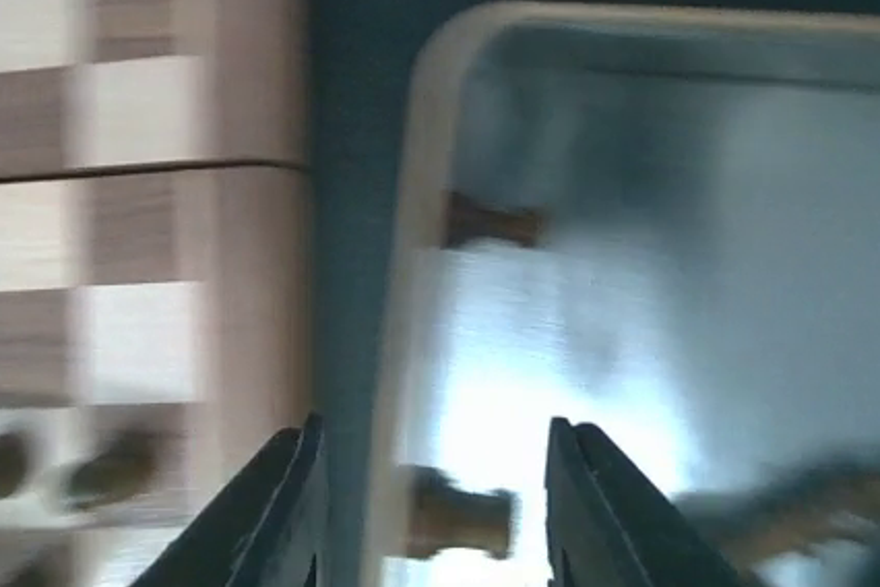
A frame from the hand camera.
### Tell me whether the jaws would still fall short of the shiny metal tin @ [757, 228] once pushed 6.4 cm along their axis. (yes/no)
yes

### Gripper needs to go left or right to reach the shiny metal tin @ [757, 228]? Reply in plain English.
Right for the shiny metal tin @ [757, 228].

